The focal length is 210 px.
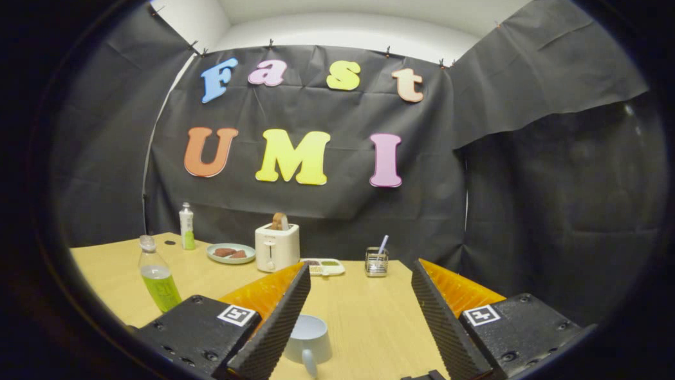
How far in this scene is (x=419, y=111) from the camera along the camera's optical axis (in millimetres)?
996

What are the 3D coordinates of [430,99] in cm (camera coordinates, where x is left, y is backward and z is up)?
(-52.3, -99.8, 59.9)

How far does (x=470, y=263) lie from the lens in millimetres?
813

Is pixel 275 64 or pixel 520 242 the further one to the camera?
pixel 275 64

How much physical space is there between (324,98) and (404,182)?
0.66 meters

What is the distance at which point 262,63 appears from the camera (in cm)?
99.3

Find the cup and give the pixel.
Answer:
[308,339]

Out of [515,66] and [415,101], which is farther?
[415,101]

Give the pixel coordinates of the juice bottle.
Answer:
[157, 277]

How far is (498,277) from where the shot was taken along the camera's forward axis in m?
0.60

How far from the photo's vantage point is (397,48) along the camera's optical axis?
1062mm

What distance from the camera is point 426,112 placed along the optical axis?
0.99 m

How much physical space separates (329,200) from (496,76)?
1077mm

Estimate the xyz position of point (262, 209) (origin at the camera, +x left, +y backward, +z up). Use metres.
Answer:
(0.355, -0.926, -0.103)

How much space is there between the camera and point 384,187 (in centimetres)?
96.4

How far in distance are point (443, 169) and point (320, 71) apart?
0.94 m

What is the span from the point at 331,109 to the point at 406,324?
3.511 ft

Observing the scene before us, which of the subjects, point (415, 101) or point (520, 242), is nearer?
point (520, 242)

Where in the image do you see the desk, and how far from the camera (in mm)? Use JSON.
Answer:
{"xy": [371, 319], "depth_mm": 367}

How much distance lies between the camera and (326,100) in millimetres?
1010
